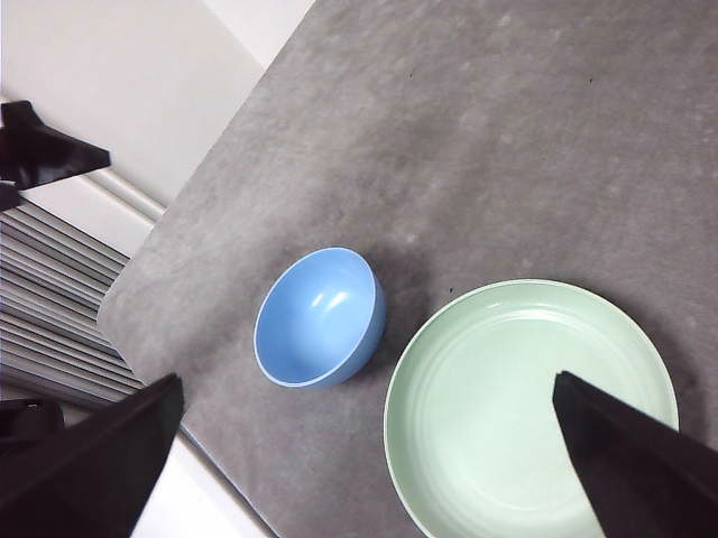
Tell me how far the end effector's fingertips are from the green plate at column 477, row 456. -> 277 mm
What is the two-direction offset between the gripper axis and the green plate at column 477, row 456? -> right by 78 mm, down by 188 mm
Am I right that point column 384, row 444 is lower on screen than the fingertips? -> yes
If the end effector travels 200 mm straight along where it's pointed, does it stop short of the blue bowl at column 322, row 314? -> yes
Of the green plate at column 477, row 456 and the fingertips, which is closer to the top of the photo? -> the fingertips
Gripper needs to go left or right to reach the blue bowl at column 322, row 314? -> left
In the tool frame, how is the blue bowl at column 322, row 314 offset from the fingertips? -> left by 46 mm, down by 157 mm, forward by 356 mm
